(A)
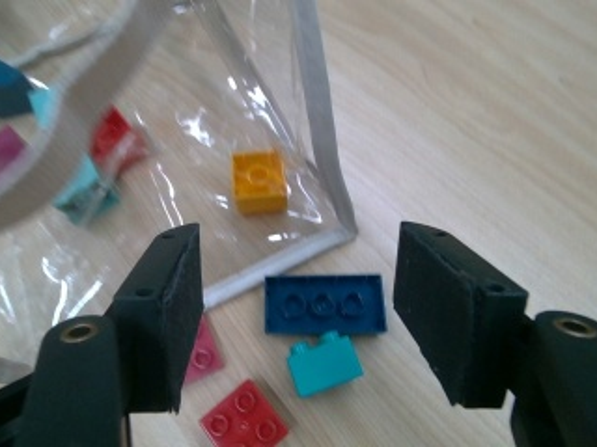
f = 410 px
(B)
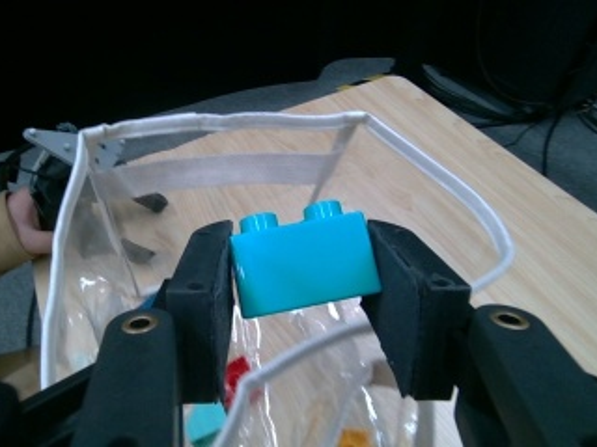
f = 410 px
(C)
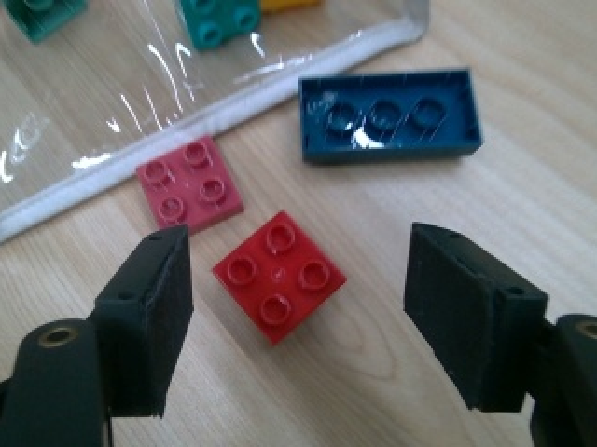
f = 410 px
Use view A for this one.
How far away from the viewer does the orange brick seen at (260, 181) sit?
I'd say 237 millimetres.
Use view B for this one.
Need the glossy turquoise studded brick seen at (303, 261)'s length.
31 millimetres end to end.
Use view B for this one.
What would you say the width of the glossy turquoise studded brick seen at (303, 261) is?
About 19 millimetres, judging by the image.
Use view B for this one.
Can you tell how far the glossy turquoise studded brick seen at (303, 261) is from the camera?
Depth: 91 millimetres.
